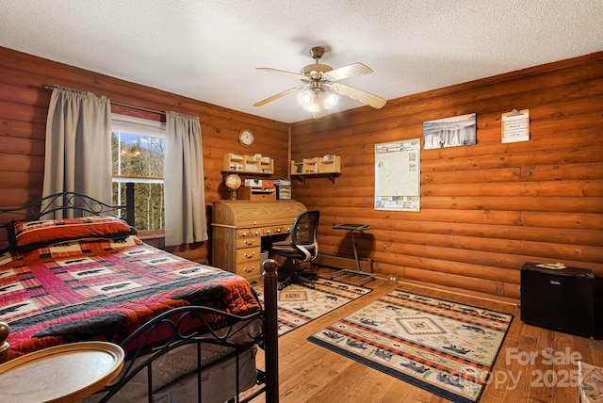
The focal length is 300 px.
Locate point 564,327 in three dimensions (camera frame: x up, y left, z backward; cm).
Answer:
(-107, -224, -254)

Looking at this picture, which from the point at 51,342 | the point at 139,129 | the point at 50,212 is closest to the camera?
the point at 51,342

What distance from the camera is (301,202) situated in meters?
5.11

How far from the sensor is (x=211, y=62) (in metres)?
2.92

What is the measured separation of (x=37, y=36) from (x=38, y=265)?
189 cm

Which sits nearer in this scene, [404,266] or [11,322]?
[11,322]

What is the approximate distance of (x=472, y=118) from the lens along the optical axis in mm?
3424

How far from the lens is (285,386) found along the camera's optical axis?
6.12 ft

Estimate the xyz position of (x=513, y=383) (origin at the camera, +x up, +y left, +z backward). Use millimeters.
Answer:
(-1144, -1333, -1869)

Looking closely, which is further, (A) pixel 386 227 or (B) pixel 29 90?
(A) pixel 386 227

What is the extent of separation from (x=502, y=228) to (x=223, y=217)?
3.32 meters

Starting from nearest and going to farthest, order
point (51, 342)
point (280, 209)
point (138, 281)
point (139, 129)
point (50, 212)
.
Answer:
point (51, 342) → point (138, 281) → point (50, 212) → point (139, 129) → point (280, 209)

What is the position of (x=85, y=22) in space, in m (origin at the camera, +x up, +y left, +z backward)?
(1.35, 1.63, -2.25)

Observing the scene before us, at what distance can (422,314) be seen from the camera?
2.92 m

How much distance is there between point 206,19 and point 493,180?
322cm

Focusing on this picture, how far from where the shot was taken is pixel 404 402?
5.62 ft

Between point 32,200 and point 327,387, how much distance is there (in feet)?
10.2

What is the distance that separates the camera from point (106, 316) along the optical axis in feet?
3.69

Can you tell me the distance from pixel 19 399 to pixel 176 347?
0.69m

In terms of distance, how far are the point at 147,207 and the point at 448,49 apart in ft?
12.2

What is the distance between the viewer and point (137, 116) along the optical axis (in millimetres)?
3516

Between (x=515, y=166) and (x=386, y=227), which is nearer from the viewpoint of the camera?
(x=515, y=166)

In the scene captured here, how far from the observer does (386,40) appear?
97.7 inches
